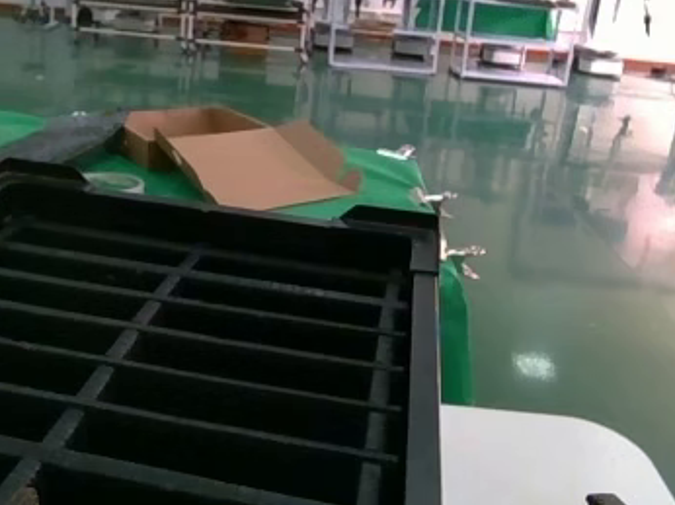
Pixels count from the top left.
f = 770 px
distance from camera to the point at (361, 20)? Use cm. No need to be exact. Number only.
666
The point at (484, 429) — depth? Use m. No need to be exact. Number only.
0.60
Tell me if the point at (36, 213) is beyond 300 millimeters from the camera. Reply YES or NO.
YES
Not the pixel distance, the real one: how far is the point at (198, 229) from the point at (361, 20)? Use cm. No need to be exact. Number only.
645
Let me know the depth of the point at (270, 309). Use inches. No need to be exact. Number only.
19
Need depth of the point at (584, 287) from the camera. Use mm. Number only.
3107
